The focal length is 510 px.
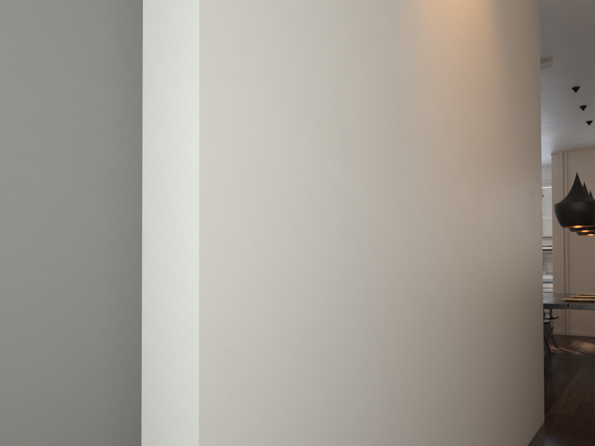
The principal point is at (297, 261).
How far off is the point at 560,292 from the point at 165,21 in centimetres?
823

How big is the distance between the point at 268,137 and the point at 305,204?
17 centimetres

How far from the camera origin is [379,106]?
1.33m

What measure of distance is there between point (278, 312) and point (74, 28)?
4.47ft

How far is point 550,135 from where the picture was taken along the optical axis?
6.88m

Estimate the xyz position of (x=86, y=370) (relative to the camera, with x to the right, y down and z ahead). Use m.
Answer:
(-0.72, 0.37, 1.74)

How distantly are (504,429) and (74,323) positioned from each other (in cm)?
196

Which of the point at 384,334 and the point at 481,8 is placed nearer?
the point at 384,334

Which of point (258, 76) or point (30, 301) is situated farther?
point (30, 301)

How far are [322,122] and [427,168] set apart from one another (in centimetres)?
63

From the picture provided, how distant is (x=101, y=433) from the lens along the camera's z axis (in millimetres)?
1787

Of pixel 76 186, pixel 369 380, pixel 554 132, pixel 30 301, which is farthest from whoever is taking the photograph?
pixel 554 132

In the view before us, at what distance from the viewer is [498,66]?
7.95 ft

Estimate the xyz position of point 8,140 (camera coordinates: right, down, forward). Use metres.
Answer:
(-0.87, -0.36, 1.54)

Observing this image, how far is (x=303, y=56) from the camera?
3.42 feet

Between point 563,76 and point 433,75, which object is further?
point 563,76

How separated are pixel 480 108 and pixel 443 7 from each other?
518mm

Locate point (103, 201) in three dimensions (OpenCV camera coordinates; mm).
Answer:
(-681, -212, 1805)

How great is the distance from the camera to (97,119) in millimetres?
1788

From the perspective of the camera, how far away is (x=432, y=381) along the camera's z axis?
5.35 feet

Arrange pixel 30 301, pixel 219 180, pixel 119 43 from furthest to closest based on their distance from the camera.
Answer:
pixel 119 43, pixel 30 301, pixel 219 180

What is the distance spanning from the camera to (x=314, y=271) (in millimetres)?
1065

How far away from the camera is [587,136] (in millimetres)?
6916
